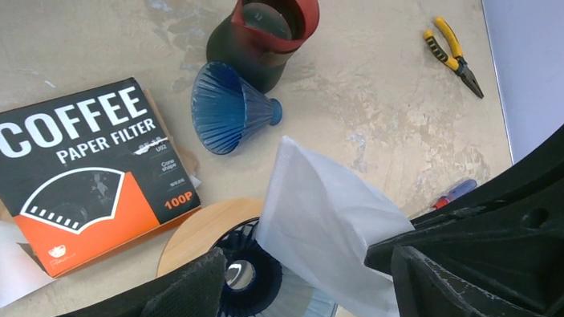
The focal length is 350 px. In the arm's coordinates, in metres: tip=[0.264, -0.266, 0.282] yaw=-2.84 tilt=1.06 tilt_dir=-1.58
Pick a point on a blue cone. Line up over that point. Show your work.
Blue cone: pixel (233, 111)
Going straight down, the gripper lands at: (237, 247)
Offset right in the image ≈ 0.020 m
Offset up in the image ≈ 0.154 m
Image right, in the arm's axes = (cos(yaw), sin(yaw)) = (cos(-2.84), sin(-2.84)) = (-0.955, -0.297)
Image up, in the arm's axes = (-sin(yaw), cos(yaw)) = (0.297, -0.955)
Move = offset right × image right + offset up × image up = 0.020 × (-0.955, -0.297) + 0.154 × (0.297, -0.955) = (0.027, -0.153) m
Target = tip + move = (0.264, -0.266) + (0.027, -0.153) = (0.291, -0.419) m
Length of the move = √(0.027² + (-0.153)²) = 0.155 m
Already lined up (within 0.02 m)? 0.155 ≥ 0.02, so no
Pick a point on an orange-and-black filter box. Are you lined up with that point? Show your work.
Orange-and-black filter box: pixel (87, 176)
Going straight down, the gripper lands at: (237, 247)
Offset right in the image ≈ -0.110 m
Offset up in the image ≈ 0.058 m
Image right, in the arm's axes = (cos(yaw), sin(yaw)) = (cos(-2.84), sin(-2.84)) = (-0.955, -0.297)
Image up, in the arm's axes = (-sin(yaw), cos(yaw)) = (0.297, -0.955)
Move = offset right × image right + offset up × image up = -0.110 × (-0.955, -0.297) + 0.058 × (0.297, -0.955) = (0.122, -0.023) m
Target = tip + move = (0.264, -0.266) + (0.122, -0.023) = (0.386, -0.289) m
Length of the move = √(0.122² + (-0.023)²) = 0.124 m
Lined up (within 0.02 m)? 0.124 ≥ 0.02, so no
